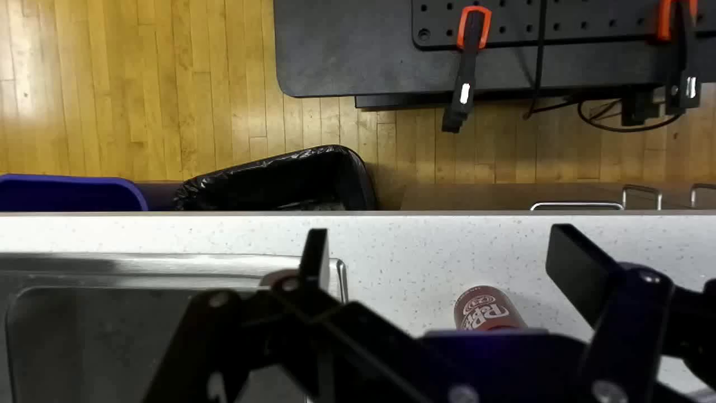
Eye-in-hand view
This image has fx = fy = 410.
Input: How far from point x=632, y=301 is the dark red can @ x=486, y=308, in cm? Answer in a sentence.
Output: From the dark red can @ x=486, y=308 to point x=632, y=301 it is 25.6 cm.
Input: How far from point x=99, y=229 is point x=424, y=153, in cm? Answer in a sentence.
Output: From point x=424, y=153 to point x=99, y=229 it is 94.3 cm.
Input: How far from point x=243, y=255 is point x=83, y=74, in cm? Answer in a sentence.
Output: From point x=83, y=74 to point x=243, y=255 it is 132.7 cm.
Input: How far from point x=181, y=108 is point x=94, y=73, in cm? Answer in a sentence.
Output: From point x=94, y=73 to point x=181, y=108 it is 32.5 cm.
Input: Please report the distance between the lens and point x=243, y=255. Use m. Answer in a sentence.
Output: From the viewpoint of this photo, point x=243, y=255 is 0.422 m away.
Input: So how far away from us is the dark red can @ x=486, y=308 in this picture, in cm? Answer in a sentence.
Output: Measured from the camera, the dark red can @ x=486, y=308 is 33.8 cm away.
